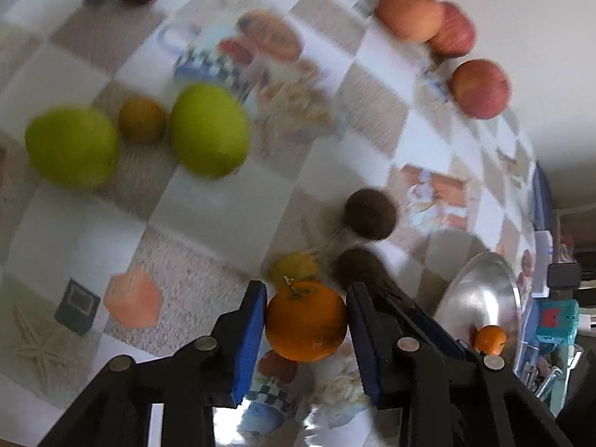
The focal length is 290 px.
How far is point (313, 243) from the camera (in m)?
0.182
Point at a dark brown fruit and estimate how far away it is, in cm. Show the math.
Location: (369, 211)
Edges: (356, 232), (386, 195)
Span in the image = sqrt((386 - 356)^2 + (232 - 195)^2) = 48 px
Actual span: about 3.0 cm
Depth = focal length * actual span / span in the image = 290 * 3.0 / 48 = 18.1 cm
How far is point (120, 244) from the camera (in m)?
0.126
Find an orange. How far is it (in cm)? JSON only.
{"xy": [306, 318], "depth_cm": 10.4}
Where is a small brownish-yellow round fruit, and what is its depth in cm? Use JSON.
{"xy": [141, 115], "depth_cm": 12.1}
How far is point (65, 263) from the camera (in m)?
0.109
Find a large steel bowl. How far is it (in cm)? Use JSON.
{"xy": [483, 294], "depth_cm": 27.4}
